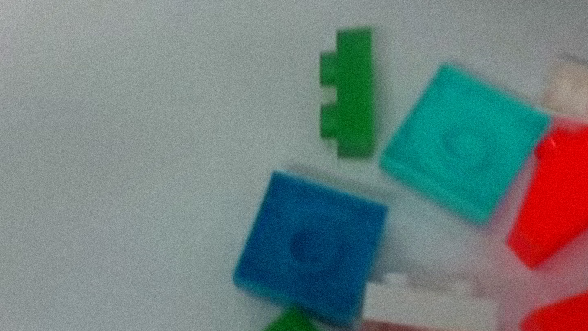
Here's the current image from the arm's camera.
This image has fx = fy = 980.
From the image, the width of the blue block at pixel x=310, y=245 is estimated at 32 millimetres.
